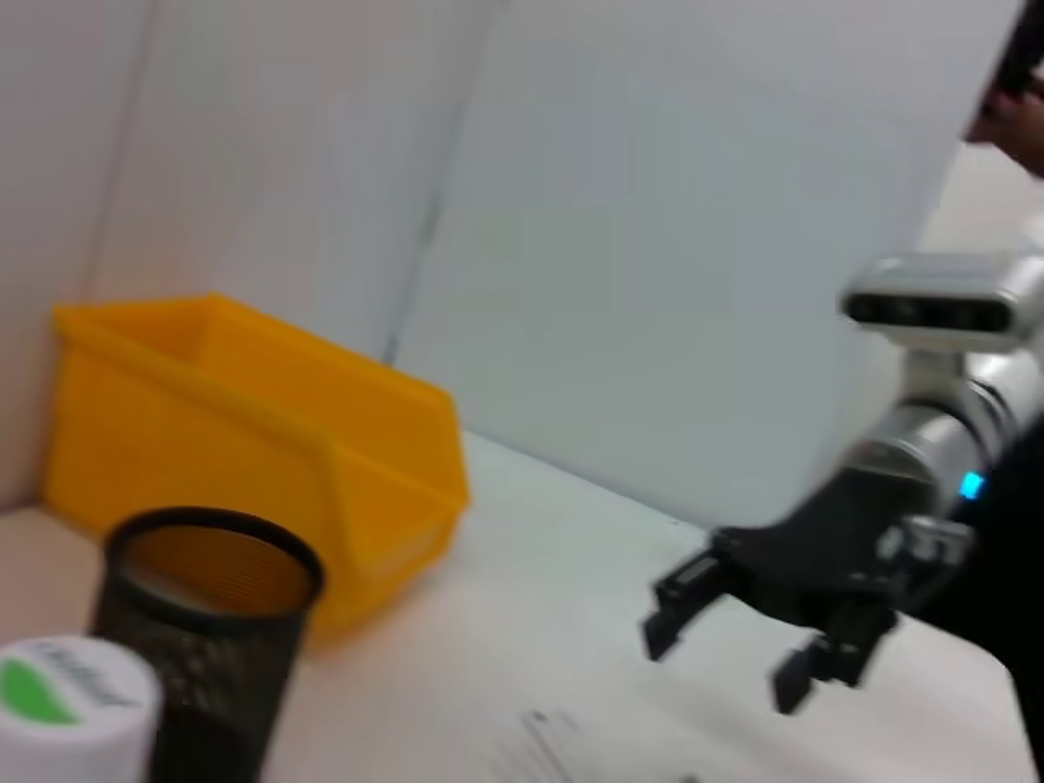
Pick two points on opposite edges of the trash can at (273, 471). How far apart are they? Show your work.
Physical size ≈ 24.3 cm
Edge pixels: (56, 373), (445, 550)
Apparent size = √((445 − 56)² + (550 − 373)²) = 427 px
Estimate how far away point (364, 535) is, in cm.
62.3
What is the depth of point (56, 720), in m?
0.167
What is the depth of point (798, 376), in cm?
84.6
